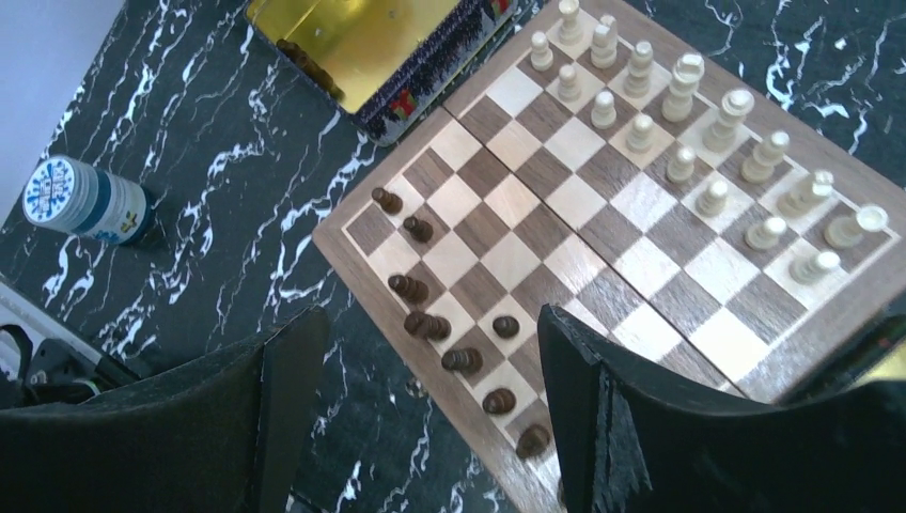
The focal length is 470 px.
Query: Give me the side offset to the board located at [577, 248], measured from the fingertips. Measure in cm.
Result: right by 8.9
Query: Distance, please: fingertips to the dark pawn located at [498, 403]. Measure in cm.
Result: 13.1
Query: Work out how far the board located at [577, 248] is from the camera's viewpoint. Measure in cm.
Result: 29.9
